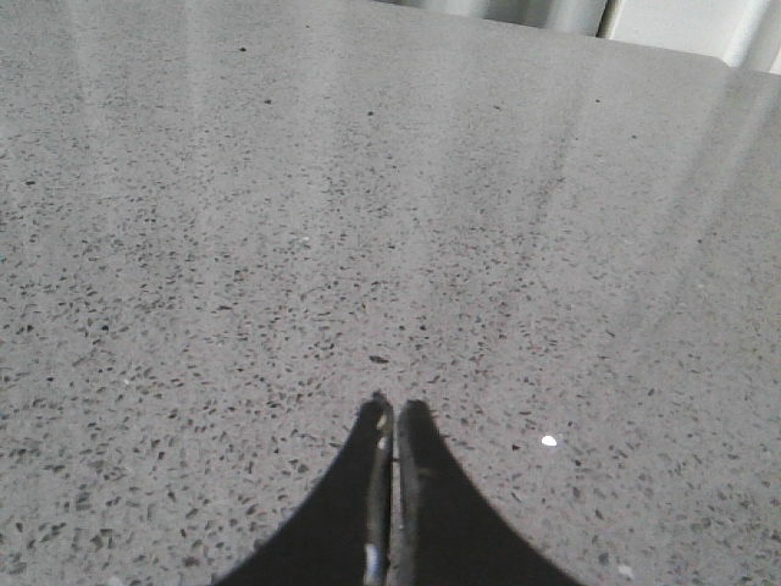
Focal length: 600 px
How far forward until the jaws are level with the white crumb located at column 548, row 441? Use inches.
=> 1.9
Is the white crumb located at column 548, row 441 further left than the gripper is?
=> No
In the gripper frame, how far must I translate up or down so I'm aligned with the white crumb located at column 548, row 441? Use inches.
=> 1.4 down
